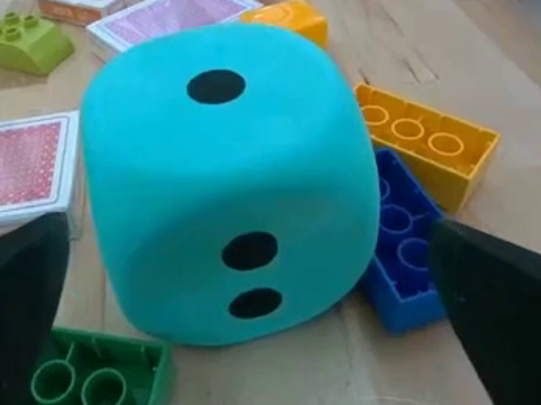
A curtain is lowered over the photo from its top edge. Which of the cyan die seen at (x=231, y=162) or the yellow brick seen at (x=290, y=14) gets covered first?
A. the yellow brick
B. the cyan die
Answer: A
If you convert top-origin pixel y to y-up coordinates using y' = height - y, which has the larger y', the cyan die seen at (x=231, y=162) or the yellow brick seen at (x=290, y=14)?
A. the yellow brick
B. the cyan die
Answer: A
